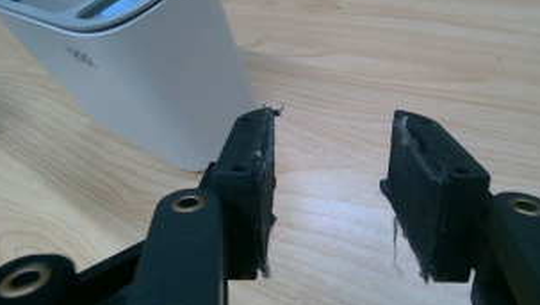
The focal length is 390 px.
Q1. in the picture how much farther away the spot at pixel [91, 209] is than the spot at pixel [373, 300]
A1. The spot at pixel [91, 209] is 0.083 metres farther back.

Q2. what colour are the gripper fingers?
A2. Black

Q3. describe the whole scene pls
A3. Two dark gripper jaws with worn, frayed pads reach in from the bottom of the frame and are held apart with nothing between them. Behind the left jaw is a smooth pale container with a small dark marking on its side and a bluish top. Everything sits over a light wood-grain surface with a soft patch of glare between the jaws.

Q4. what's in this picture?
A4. A wrist-camera view of an open two-finger gripper over a wood-grain surface, with a container standing at the upper left.

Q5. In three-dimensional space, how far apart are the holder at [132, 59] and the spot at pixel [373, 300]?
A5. ~0.157 metres

